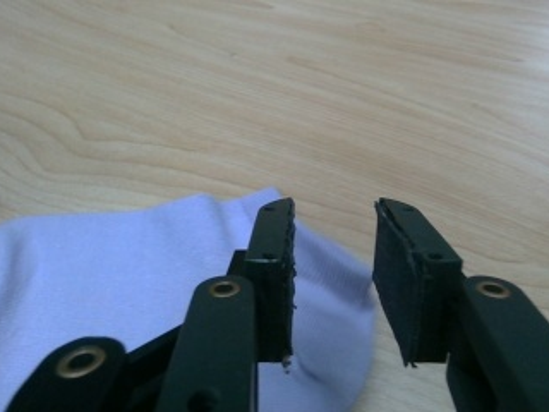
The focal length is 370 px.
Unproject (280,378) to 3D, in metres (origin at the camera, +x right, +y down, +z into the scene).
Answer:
(0.002, 0.059, 0.127)

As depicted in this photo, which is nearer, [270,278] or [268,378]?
[270,278]

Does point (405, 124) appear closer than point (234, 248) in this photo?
No

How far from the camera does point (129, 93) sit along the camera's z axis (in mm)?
223

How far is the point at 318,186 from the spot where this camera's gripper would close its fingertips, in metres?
0.068

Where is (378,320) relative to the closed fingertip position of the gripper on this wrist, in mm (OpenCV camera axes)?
(21, 36, 23)

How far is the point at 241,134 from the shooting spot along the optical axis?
0.200 metres

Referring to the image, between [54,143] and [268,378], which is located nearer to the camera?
[268,378]

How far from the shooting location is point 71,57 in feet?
0.805

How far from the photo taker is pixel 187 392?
49mm

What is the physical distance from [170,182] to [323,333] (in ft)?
0.331

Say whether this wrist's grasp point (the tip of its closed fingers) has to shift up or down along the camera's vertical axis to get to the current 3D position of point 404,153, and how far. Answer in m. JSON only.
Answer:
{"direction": "up", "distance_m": 0.033}

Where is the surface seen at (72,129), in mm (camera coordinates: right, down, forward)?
(-107, -41, 207)

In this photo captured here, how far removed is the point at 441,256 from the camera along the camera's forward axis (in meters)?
0.072

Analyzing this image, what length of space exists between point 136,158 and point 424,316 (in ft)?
0.533

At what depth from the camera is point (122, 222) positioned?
0.171 m

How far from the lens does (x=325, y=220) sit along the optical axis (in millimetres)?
167

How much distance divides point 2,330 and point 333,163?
15.2 cm

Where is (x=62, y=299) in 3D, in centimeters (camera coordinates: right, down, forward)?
(-8.2, 3.7, 15.2)

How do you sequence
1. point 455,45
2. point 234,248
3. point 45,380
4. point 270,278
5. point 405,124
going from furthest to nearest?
point 455,45, point 405,124, point 234,248, point 270,278, point 45,380

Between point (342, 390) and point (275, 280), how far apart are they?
0.073m

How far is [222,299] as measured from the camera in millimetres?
67

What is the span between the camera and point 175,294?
150 millimetres

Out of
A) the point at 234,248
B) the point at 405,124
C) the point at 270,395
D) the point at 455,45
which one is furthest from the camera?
the point at 455,45

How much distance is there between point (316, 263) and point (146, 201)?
0.282ft

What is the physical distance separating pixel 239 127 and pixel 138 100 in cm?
6.4

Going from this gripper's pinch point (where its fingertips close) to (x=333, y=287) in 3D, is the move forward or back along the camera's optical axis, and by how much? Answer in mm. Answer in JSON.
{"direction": "forward", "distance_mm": 26}
